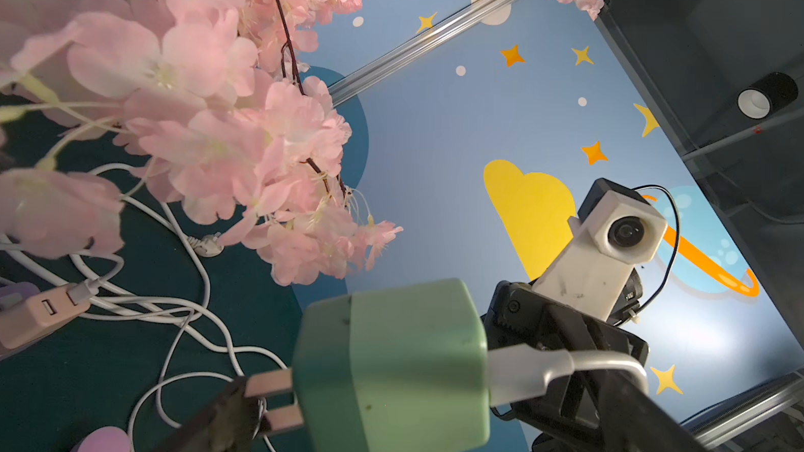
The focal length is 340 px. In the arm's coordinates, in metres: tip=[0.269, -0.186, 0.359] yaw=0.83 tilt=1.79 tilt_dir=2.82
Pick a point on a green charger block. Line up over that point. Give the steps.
Green charger block: pixel (390, 355)
Going straight down, the gripper lands at: (428, 380)
Offset right in the image ≈ -0.014 m
Offset up in the image ≈ -0.007 m, ignoring height (the point only appears above the landing spot because of the viewpoint)
Image right, in the arm's axes = (cos(yaw), sin(yaw)) = (cos(0.83), sin(0.83)) = (0.675, 0.738)
Image up, in the arm's axes = (-sin(yaw), cos(yaw)) = (-0.738, 0.675)
Move = offset right × image right + offset up × image up = -0.014 × (0.675, 0.738) + (-0.007) × (-0.738, 0.675) = (-0.004, -0.015) m
Target = tip + move = (0.269, -0.186) + (-0.004, -0.015) = (0.265, -0.201) m
Distance to move = √((-0.004)² + (-0.015)²) = 0.016 m
Already lined up (within 0.02 m)? 0.016 < 0.02, so yes
